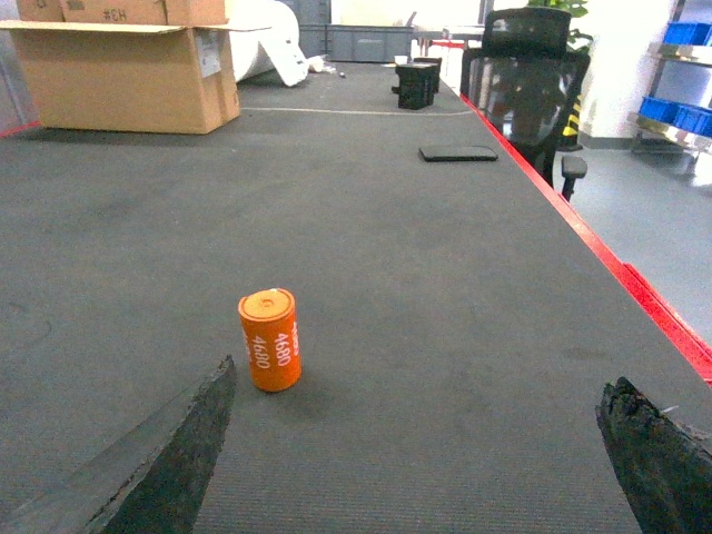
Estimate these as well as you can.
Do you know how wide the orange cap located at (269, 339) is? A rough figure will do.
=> Approx. 4 cm.
